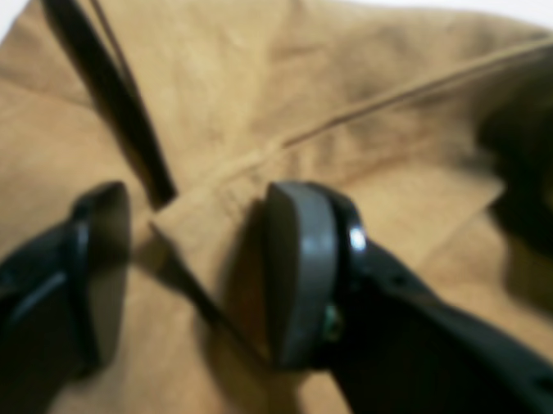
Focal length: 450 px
What depth would a depth sensor at the camera report for pixel column 549, row 254?
Answer: around 14.4 centimetres
What's the as-the-crow-flies distance from pixel column 286, row 141 to pixel column 549, row 254?
Answer: around 8.4 centimetres
How far from the camera would you say pixel column 522, row 3 is?
Answer: around 17.4 centimetres
What's the camera depth reading for pixel column 102, row 380?
Answer: around 10.0 centimetres
Range to pixel column 286, row 141?
Answer: around 13.1 centimetres
